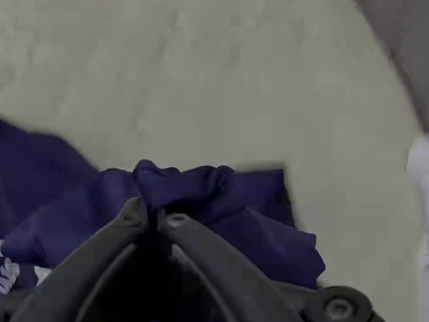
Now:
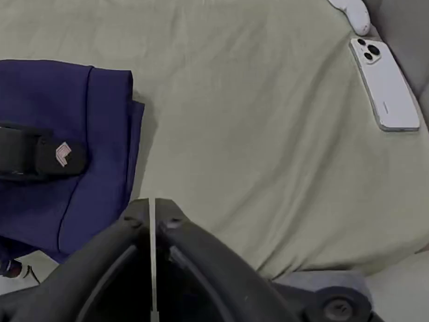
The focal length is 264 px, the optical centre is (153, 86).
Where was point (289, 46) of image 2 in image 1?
[353, 258]
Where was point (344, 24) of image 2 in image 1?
[415, 211]
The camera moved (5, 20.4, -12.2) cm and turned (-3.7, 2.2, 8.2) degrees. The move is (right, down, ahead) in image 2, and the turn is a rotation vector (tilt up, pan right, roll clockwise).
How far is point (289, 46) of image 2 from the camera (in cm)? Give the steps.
In image 1: (353, 258)
Lens distortion: too large to triangulate
Estimated depth ≈ 34.0 cm
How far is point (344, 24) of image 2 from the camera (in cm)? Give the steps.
In image 1: (415, 211)
Lens distortion: too large to triangulate
Estimated depth ≈ 35.1 cm
